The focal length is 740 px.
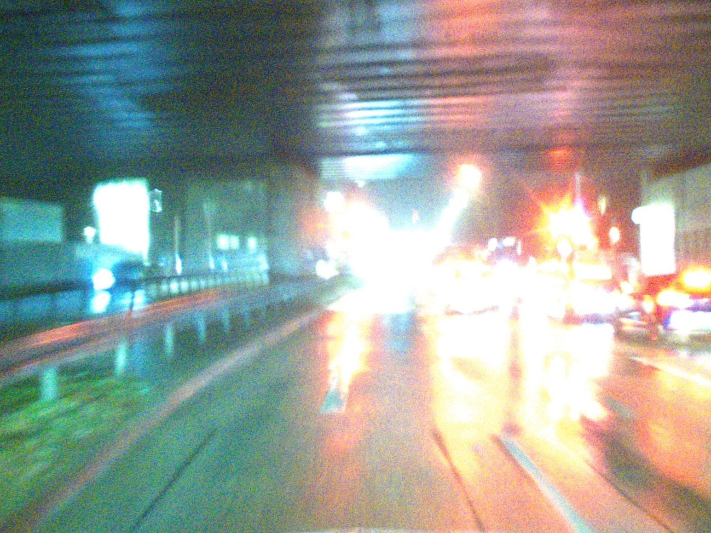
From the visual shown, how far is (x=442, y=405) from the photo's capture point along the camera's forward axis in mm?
8265

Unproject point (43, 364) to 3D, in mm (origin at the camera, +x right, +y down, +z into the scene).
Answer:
(-2459, 737, 5857)

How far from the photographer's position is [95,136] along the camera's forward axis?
21524 mm

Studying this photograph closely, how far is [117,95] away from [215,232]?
56650mm

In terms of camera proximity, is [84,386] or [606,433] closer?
[606,433]

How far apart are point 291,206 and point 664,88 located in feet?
48.6

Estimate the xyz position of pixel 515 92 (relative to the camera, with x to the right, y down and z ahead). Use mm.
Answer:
(3445, -3590, 16038)

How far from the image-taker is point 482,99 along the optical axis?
1701cm

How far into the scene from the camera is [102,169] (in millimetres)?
30588

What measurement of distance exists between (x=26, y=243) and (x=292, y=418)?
44.5 metres

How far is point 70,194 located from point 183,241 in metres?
13.3

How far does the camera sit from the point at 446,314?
23.2 meters

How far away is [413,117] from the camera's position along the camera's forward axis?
762 inches

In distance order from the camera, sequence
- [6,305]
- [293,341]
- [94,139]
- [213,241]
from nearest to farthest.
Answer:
1. [293,341]
2. [6,305]
3. [94,139]
4. [213,241]

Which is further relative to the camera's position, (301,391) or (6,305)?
(6,305)

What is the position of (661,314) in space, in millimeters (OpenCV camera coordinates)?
(6171, 925, 15047)

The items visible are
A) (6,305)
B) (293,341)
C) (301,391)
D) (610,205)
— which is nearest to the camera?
(301,391)

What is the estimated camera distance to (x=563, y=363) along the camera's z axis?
1241 cm

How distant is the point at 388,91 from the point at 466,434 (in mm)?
10717

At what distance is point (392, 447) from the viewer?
6.58 meters

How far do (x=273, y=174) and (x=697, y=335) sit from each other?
16.9m

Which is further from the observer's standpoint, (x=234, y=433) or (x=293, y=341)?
(x=293, y=341)

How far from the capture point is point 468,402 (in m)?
8.49
